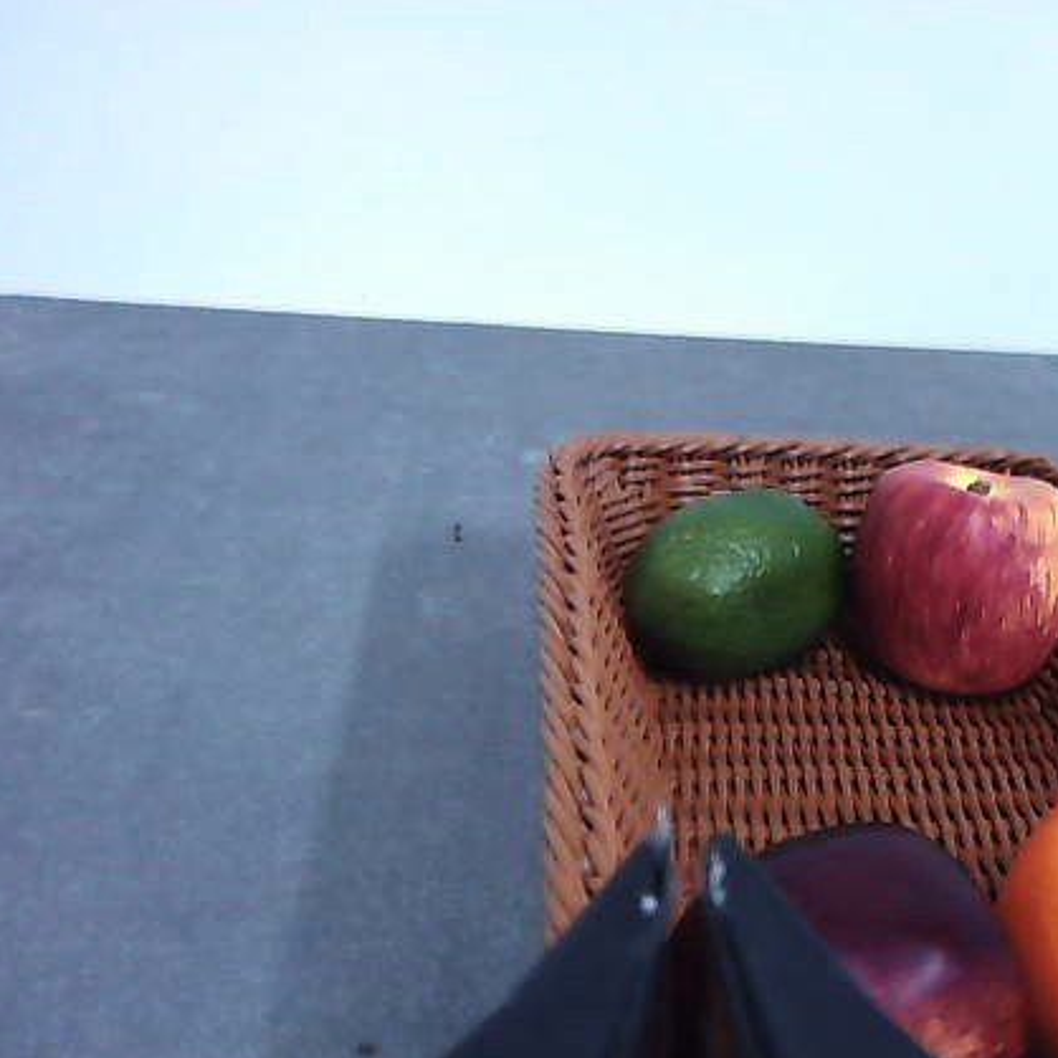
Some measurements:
Operator: If a zoomed-in crop is centered on the red apple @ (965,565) and I want it on the green citrus fruit @ (735,578) instead, which way do I slide the crop, right or left?
Robot: left
Operator: When pixel columns are numbered from the right, which object has the smaller column index, the red apple or the green citrus fruit @ (735,578)?
Robot: the red apple
